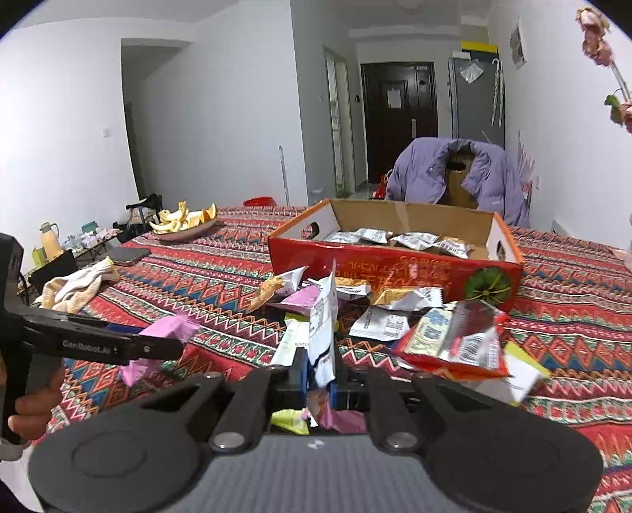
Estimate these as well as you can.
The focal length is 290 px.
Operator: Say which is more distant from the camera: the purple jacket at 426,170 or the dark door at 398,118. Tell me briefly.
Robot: Probably the dark door.
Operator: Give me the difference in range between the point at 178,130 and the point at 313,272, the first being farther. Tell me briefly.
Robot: Estimated 2.68 m.
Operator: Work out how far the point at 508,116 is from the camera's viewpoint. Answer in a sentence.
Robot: The point at 508,116 sits about 2.00 m away.
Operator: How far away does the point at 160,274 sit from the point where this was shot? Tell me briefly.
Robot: 0.49 m, roughly.
